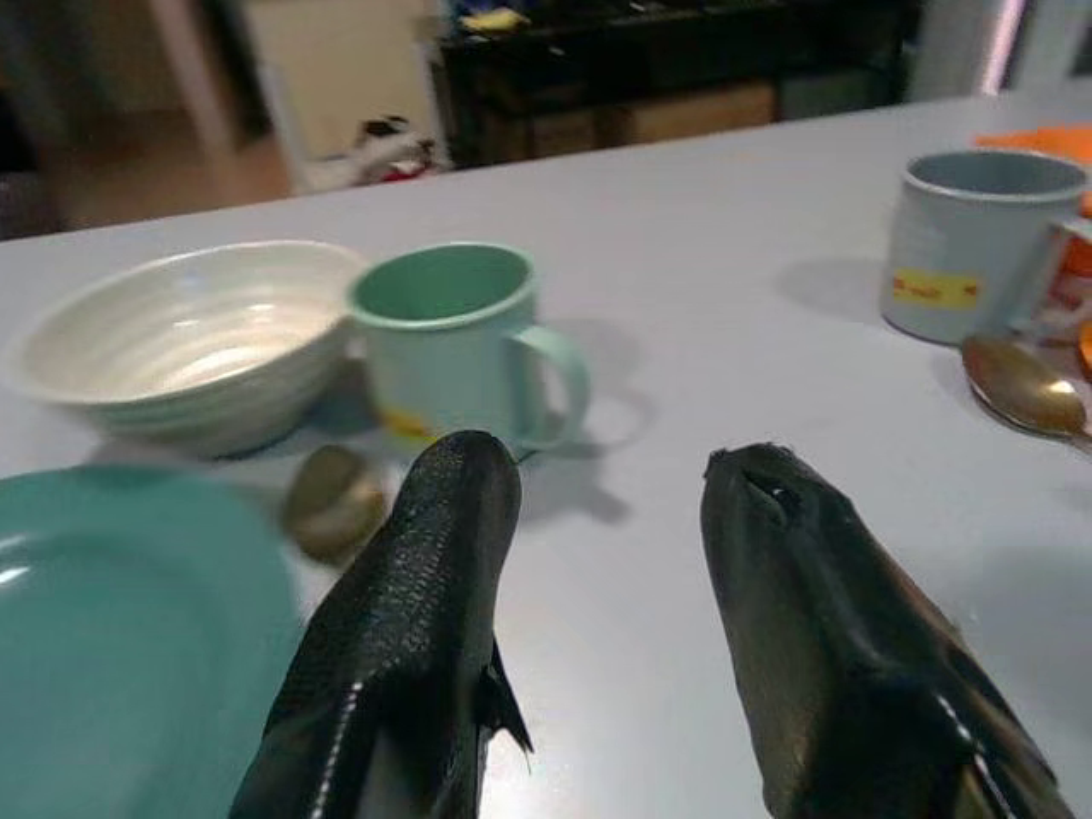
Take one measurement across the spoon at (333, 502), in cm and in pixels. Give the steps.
True size ≈ 4.8 cm
Edges: (298, 550), (367, 459)
Apparent size = √((367 − 298)² + (550 − 459)²) = 114 px
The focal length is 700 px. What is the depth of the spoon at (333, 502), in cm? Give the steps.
Depth = focal length × true size / apparent size = 700 × 4.8 / 114 = 29.5 cm
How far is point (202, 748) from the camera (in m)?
0.19
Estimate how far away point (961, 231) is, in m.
0.33
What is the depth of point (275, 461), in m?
0.32
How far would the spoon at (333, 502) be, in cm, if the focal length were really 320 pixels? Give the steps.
Depth = focal length × true size / apparent size = 320 × 4.8 / 114 = 13.5 cm
